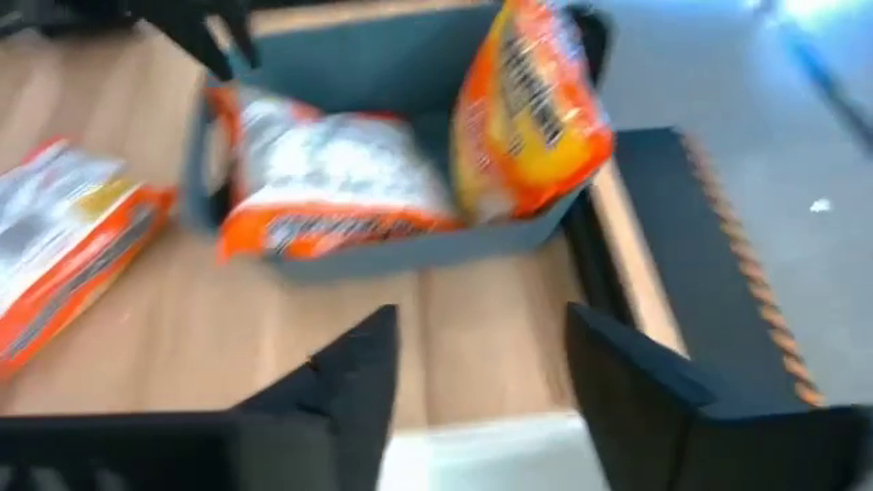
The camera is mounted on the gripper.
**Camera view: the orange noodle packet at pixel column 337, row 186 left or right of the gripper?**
Left.

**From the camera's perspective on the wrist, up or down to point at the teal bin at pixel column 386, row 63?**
Up.

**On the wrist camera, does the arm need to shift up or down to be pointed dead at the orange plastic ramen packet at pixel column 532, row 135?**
Up.

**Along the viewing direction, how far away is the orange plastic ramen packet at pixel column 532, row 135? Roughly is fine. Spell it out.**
Eight inches.

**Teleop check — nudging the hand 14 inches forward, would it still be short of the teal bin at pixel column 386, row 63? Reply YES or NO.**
NO.

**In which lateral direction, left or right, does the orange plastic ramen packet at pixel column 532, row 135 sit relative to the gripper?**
Right.

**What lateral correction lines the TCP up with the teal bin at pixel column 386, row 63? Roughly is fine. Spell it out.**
Two inches to the left.

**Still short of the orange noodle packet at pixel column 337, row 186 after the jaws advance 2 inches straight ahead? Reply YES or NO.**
YES.

